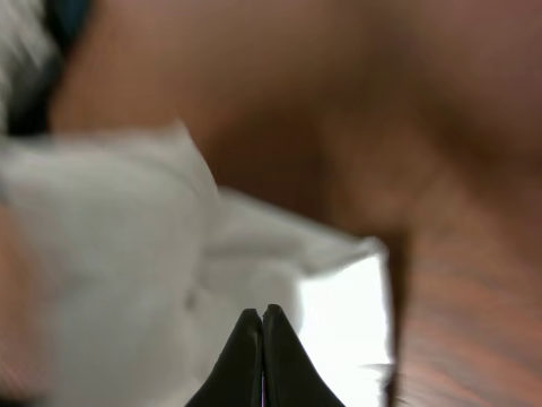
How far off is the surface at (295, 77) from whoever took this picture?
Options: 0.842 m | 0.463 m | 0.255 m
0.255 m
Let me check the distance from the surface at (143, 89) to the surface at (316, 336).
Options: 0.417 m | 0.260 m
0.260 m
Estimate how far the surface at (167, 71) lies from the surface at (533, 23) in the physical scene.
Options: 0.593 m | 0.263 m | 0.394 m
0.263 m
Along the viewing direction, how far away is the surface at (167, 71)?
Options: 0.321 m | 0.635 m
0.321 m
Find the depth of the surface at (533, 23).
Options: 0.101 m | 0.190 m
0.190 m
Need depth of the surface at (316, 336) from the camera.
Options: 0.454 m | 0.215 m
0.215 m
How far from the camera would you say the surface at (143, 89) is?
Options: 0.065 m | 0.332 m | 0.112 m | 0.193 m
0.332 m
